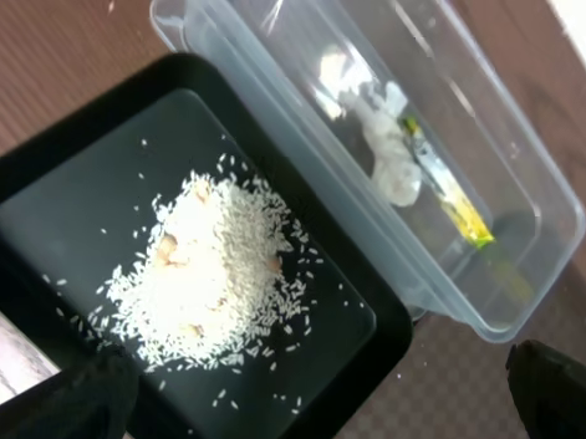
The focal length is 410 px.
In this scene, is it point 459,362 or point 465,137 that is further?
point 459,362

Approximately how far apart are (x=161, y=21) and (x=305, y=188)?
0.528 ft

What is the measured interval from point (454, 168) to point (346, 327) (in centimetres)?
16.6

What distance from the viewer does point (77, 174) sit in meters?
0.28

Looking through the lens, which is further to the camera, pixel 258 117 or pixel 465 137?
pixel 465 137

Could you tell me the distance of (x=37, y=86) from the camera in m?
0.28

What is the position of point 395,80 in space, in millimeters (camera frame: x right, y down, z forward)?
(89, -121, 347)

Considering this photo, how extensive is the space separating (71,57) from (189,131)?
8.9cm

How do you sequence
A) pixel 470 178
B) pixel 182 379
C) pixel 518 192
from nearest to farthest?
pixel 182 379, pixel 518 192, pixel 470 178

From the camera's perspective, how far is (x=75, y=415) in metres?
0.07

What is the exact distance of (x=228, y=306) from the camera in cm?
30.0

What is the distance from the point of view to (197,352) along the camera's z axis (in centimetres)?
29.2

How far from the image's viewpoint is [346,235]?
0.30 metres

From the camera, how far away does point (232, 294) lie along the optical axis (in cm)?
30.2

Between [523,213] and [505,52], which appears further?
[505,52]

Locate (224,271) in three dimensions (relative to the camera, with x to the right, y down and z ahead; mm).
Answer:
(-50, 38, 301)

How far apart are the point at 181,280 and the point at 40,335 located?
8.9 cm

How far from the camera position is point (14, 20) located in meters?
0.27

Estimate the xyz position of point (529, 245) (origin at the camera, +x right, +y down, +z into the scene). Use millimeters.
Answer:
(185, 20, 303)

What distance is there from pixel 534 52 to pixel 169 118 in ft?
1.30

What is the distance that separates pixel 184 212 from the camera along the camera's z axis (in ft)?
0.97

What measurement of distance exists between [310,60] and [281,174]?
107 mm

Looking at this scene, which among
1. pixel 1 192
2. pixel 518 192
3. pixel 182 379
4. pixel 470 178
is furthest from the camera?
pixel 470 178
